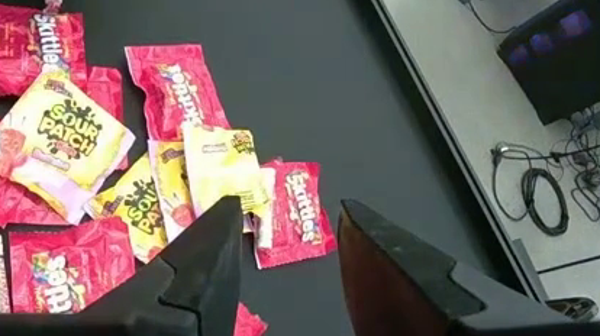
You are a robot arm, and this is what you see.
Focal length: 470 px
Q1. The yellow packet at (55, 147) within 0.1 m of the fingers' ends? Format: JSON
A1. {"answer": false}

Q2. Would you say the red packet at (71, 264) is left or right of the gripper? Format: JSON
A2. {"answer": "left"}

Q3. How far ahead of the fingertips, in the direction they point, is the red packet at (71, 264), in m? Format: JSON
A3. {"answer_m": 0.152}

